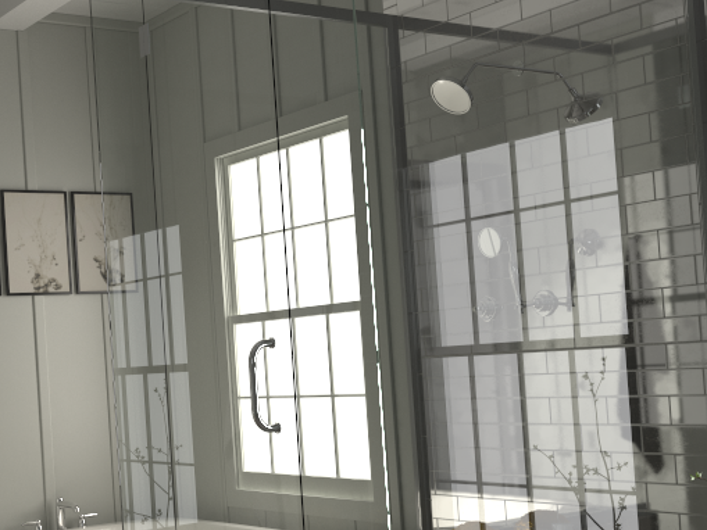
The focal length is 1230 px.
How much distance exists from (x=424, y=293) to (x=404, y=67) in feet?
1.67

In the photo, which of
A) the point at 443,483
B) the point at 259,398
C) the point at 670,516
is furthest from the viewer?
the point at 670,516

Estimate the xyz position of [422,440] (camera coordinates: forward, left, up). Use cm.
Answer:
(272, -15, -39)

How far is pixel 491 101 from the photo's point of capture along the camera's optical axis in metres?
2.96

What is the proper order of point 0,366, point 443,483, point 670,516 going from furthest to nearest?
point 0,366 > point 670,516 > point 443,483

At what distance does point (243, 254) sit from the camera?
3.06 m

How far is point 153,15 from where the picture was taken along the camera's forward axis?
338cm

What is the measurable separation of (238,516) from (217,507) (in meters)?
0.10

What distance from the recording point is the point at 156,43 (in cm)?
337

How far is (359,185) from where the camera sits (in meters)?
2.72

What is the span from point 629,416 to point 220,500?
41.7 inches

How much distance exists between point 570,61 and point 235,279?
3.25 feet

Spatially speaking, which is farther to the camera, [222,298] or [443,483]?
[222,298]

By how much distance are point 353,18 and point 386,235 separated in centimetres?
48

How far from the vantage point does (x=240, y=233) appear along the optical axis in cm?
306

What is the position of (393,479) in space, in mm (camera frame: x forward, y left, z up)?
(2659, -86, -464)

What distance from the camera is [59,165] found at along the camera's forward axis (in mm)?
5385

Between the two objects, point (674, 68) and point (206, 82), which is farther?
point (674, 68)

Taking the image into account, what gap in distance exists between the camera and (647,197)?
10.8ft

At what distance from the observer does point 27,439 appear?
5.15 m

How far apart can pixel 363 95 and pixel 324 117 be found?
0.43 feet

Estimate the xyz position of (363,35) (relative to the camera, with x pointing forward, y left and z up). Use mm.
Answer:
(2731, -19, 501)
